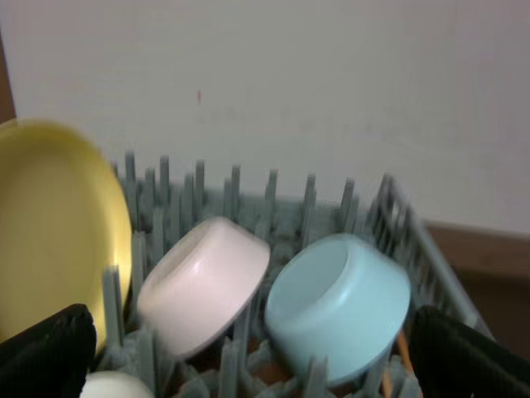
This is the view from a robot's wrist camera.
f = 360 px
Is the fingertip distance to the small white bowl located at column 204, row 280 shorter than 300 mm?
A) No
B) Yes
B
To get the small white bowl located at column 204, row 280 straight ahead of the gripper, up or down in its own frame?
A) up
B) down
B
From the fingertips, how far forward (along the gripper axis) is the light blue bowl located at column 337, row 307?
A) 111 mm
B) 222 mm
A
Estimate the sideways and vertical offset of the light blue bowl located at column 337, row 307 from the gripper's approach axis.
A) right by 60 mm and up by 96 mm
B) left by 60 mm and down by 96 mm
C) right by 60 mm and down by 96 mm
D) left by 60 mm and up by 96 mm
C
